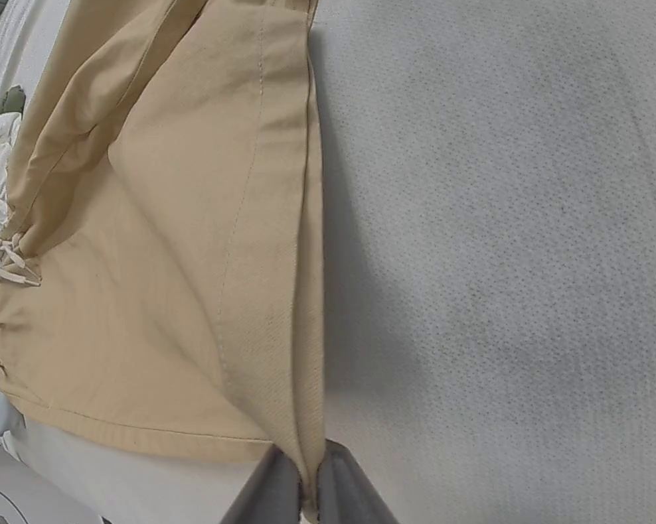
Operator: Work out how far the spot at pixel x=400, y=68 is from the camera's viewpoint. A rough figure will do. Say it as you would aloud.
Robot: twelve centimetres
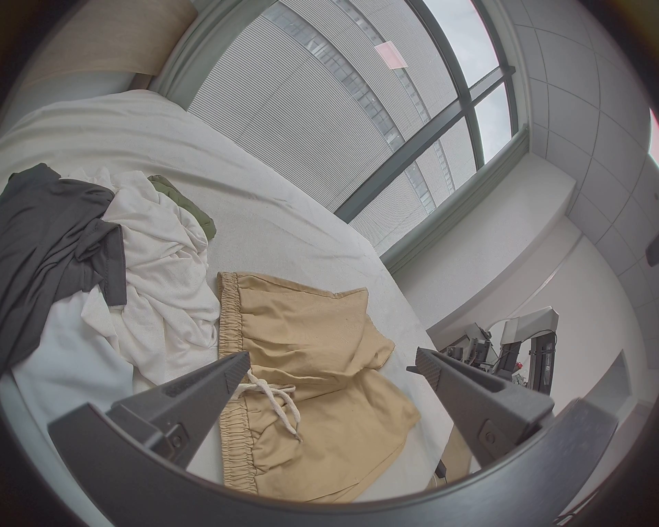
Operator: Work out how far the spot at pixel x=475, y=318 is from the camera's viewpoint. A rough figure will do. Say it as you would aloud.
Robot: one hundred ninety-one centimetres
